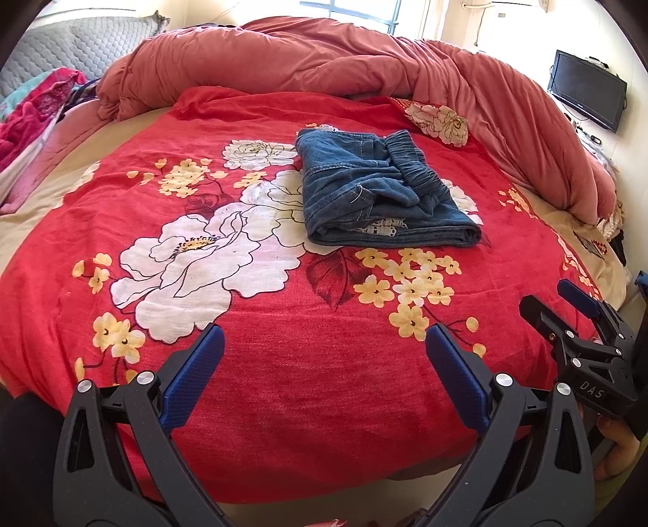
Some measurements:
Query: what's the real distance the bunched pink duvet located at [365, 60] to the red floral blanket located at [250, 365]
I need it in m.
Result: ~0.658 m.
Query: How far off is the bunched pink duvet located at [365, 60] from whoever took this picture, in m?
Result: ~0.465 m.
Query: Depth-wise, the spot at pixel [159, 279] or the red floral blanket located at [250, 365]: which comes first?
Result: The red floral blanket located at [250, 365].
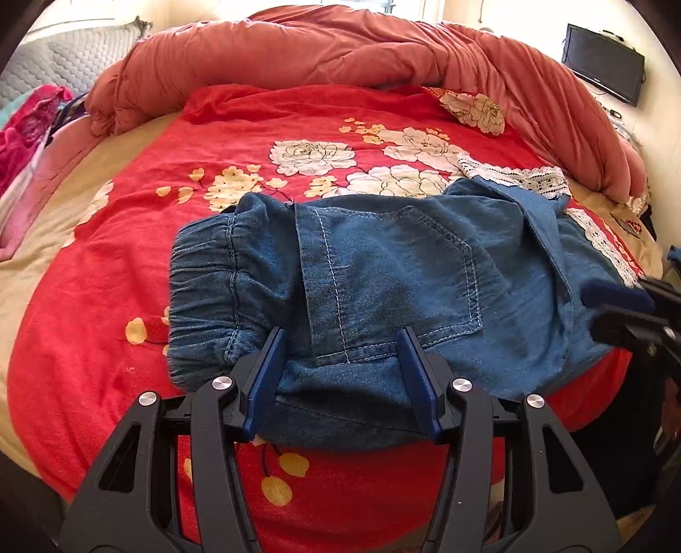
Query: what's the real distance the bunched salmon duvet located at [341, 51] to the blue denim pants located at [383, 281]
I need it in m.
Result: ~0.606 m.
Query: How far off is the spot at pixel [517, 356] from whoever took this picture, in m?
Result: ~0.119 m.
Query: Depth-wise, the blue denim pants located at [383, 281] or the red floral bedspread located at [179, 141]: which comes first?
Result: The blue denim pants.
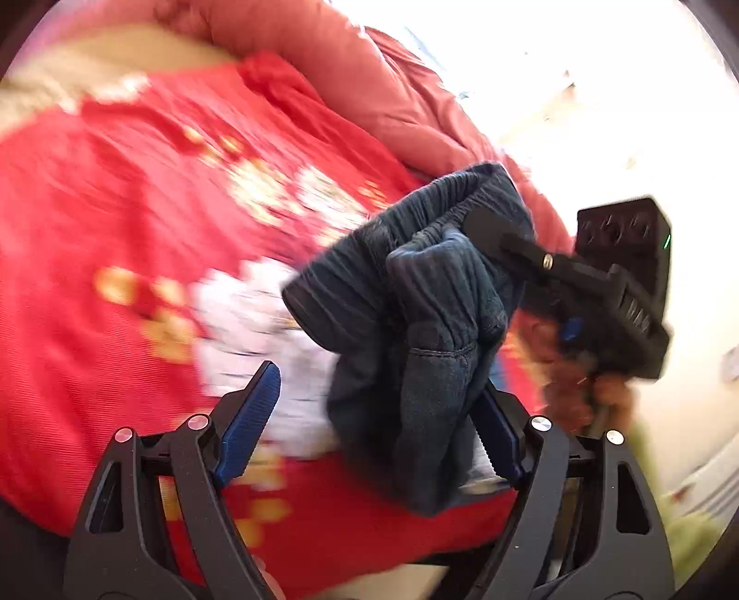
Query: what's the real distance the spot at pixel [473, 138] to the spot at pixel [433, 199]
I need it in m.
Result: ~0.720 m.
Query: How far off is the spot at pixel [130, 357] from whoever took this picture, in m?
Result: ~0.083 m.
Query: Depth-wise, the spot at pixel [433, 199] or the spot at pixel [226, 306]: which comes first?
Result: The spot at pixel [433, 199].
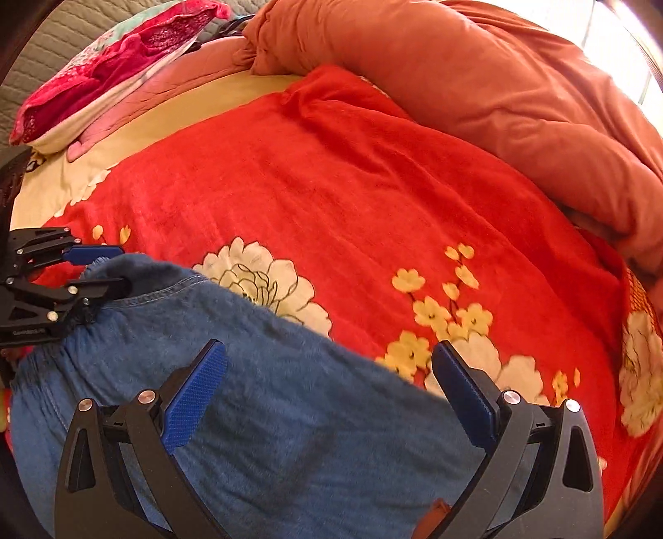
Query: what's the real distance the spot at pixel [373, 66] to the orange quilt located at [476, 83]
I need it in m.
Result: ~0.148 m.
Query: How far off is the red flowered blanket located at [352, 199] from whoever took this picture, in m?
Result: ~0.224 m.
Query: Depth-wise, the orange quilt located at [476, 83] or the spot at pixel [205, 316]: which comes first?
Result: The spot at pixel [205, 316].
